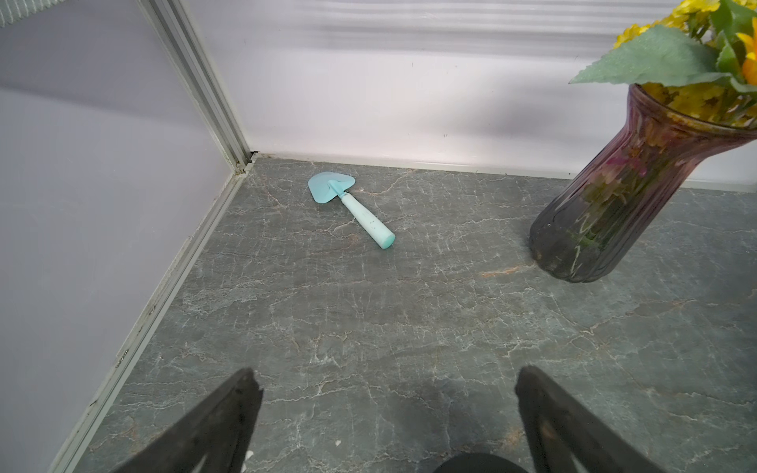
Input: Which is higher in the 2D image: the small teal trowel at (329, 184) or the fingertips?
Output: In the 2D image, the small teal trowel at (329, 184) appears higher than the fingertips.
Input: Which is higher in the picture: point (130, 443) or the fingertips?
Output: The fingertips are higher in the picture.
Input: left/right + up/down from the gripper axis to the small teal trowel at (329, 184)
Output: The gripper should go 8.3 cm to the left and 4.0 cm down.
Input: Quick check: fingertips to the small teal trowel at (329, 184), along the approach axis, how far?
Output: 35.2 cm forward.
